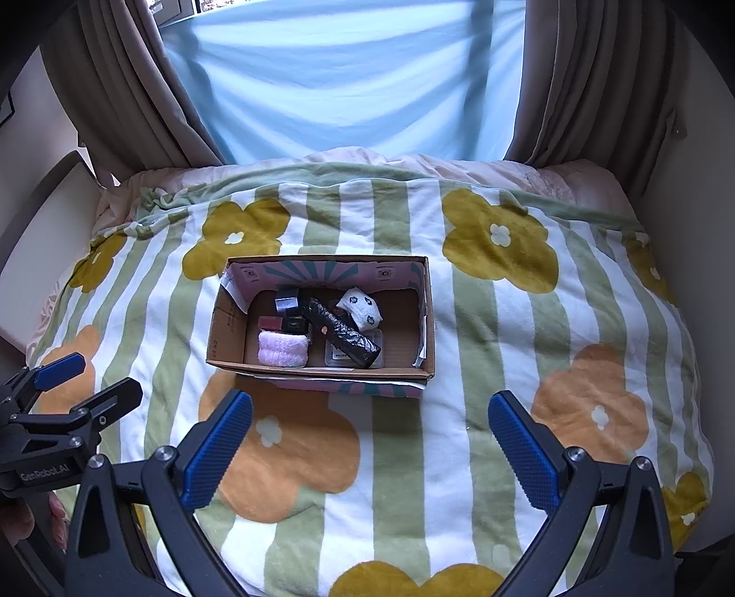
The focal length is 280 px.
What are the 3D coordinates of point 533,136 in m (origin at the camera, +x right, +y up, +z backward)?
(0.474, 0.483, -0.586)

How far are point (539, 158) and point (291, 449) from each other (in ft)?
3.069

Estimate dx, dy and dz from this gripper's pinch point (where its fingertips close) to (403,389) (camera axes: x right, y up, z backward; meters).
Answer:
(0.047, -0.072, -0.228)

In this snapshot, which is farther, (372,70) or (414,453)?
(372,70)

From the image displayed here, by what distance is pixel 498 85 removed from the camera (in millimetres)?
566

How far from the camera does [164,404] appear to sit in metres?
0.381

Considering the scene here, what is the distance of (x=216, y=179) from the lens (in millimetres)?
673

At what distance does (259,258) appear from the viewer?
1.337ft

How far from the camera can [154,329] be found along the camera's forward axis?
456 millimetres

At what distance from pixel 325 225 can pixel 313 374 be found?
1.113ft

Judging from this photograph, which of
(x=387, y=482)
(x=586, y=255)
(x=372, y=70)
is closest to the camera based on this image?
(x=387, y=482)

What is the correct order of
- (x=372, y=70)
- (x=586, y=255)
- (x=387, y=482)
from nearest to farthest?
1. (x=387, y=482)
2. (x=586, y=255)
3. (x=372, y=70)

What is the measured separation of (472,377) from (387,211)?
36.2 cm

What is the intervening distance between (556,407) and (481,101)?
2.806ft

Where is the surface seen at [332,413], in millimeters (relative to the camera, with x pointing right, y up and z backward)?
(-49, -156, -391)

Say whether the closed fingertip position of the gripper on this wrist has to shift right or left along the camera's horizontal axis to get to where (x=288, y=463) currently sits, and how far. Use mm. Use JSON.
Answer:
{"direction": "left", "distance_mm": 113}

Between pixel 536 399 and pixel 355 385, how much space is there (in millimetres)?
282

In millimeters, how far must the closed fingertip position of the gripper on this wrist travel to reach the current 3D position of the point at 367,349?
250

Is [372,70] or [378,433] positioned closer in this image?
[378,433]

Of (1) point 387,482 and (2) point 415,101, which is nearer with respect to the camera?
(1) point 387,482

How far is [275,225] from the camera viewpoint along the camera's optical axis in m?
0.569

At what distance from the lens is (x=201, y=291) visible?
491mm

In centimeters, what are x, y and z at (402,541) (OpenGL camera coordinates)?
(5.0, -32.0, -28.3)

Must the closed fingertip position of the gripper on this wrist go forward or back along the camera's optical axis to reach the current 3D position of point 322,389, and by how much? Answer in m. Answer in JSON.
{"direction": "forward", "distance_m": 0.265}

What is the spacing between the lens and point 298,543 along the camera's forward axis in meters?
0.282

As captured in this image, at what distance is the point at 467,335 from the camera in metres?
0.422

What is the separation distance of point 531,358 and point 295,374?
35.6cm
